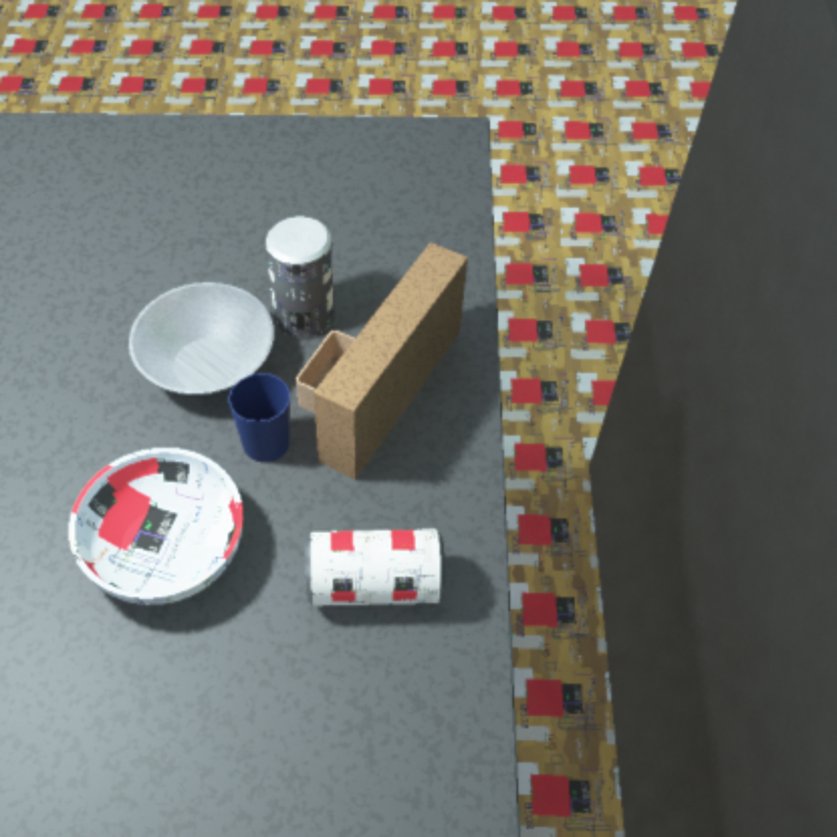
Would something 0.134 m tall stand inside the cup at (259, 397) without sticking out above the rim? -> no
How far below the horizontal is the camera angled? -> 54°
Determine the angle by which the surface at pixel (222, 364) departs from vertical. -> 90°
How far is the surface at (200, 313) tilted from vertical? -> 40°
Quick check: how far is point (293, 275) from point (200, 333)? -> 0.143 m
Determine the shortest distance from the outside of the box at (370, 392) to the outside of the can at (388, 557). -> 0.082 m
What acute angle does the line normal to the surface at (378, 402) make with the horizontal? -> 0°
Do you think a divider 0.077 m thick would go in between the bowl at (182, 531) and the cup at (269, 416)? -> no
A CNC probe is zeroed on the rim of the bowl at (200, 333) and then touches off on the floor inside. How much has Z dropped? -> 0.046 m
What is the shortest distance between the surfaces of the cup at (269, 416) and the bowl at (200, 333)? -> 0.020 m
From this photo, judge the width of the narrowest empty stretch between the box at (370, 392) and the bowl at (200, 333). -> 0.095 m
